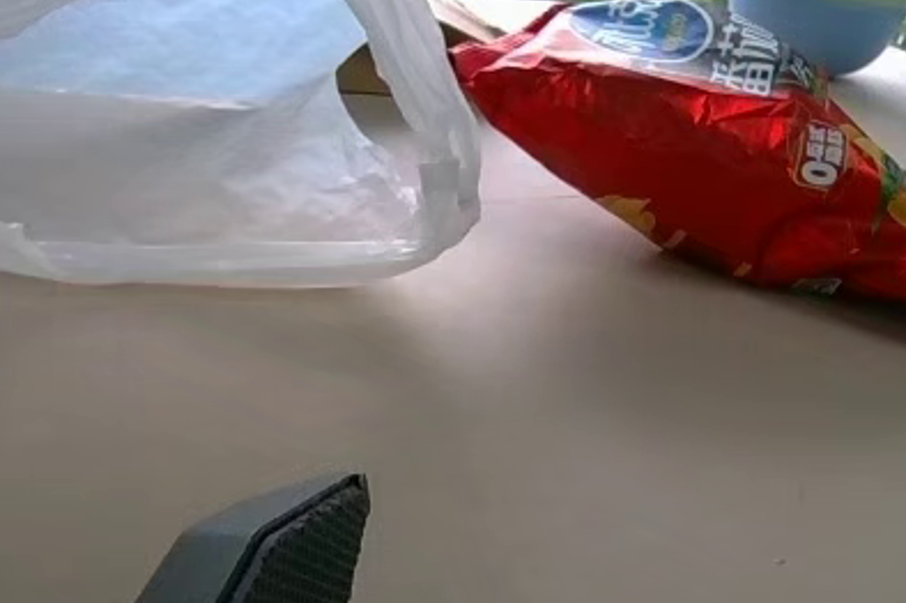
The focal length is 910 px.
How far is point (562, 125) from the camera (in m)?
0.301
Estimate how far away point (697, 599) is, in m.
0.189
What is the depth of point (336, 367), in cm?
24.0
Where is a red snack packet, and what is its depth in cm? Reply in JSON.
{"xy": [665, 109], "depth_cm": 29.5}
